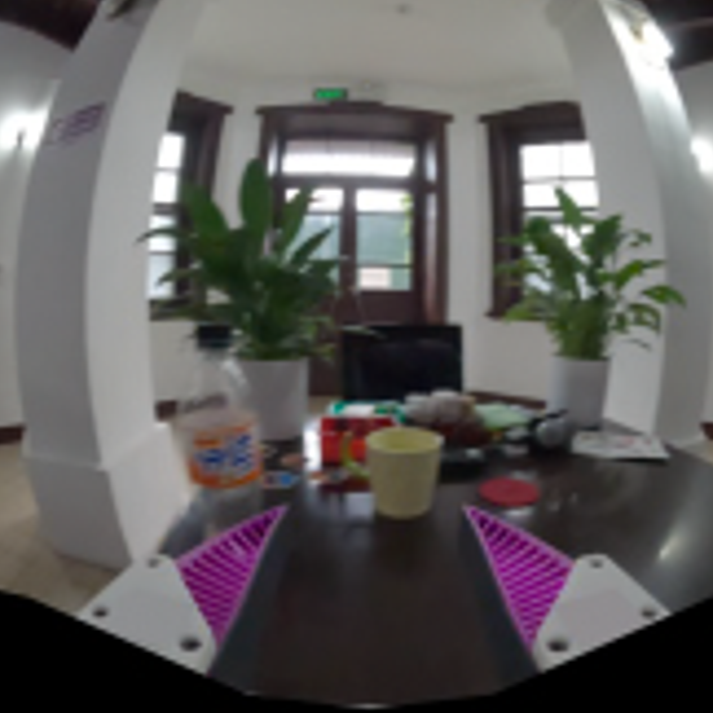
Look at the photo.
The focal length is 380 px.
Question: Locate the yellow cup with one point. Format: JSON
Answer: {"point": [407, 468]}

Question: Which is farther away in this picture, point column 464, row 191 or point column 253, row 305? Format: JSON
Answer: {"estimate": "point column 464, row 191"}

